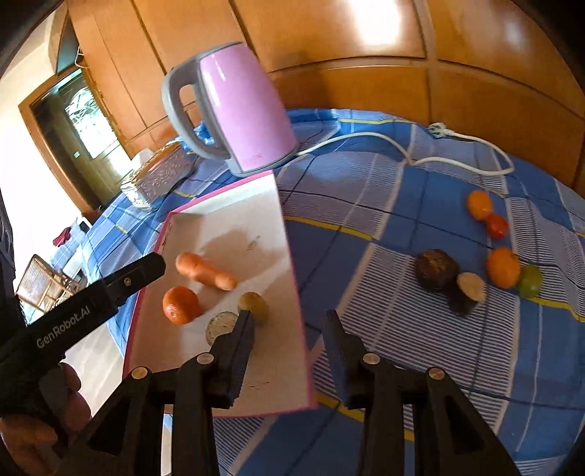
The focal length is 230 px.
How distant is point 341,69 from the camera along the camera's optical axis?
325 mm

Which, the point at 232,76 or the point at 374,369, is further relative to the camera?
the point at 232,76

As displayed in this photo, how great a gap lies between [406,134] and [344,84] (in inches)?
6.55

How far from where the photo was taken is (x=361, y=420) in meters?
0.12

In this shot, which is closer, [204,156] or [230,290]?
[230,290]

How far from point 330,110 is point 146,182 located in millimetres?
431

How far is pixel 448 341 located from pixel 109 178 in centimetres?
442.3

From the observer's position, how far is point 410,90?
0.949ft

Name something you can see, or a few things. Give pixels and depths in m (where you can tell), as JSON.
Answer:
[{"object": "kettle", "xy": [234, 110], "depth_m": 0.285}, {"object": "glass door", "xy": [79, 121]}]

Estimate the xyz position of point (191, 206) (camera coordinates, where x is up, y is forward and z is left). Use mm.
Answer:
(79, 333, 155)

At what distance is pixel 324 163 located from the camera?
12.41 inches

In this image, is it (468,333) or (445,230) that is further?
(445,230)

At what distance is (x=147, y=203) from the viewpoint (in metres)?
0.43

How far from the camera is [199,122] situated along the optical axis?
0.65m

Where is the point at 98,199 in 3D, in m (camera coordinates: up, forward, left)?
(0.981, 2.775, 3.271)

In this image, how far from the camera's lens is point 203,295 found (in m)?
0.23

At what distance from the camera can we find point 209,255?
0.889ft

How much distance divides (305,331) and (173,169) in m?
0.49
